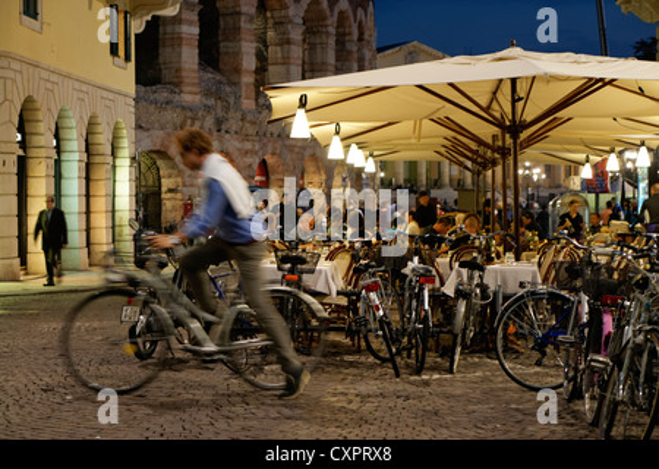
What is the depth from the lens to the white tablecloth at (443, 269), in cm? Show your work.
Opposite edges: (441, 256), (444, 281)
Actual size across the line of sight ≈ 27.4 cm
Size in pixels = √((444 − 441)² + (281 − 256)²) = 25 px
Focal length ≈ 1090 px
Depth = focal length × actual size ÷ size in pixels = 1090 × 27.4 ÷ 25 = 1194.6 cm
